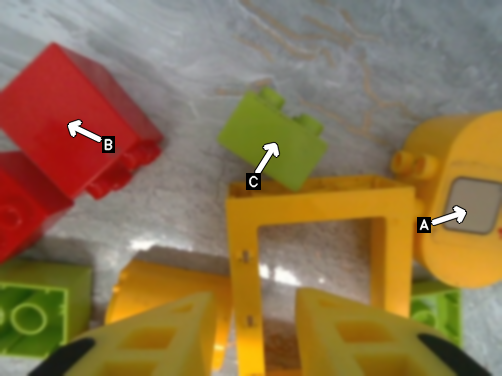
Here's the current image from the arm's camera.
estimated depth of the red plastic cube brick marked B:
9.5 cm
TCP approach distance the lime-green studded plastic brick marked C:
2.5 cm
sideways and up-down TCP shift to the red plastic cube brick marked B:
left 5.8 cm; up 4.9 cm
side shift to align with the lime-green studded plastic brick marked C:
right 0.6 cm
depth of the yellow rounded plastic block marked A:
10.3 cm
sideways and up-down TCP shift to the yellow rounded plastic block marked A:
right 7.1 cm; up 2.1 cm
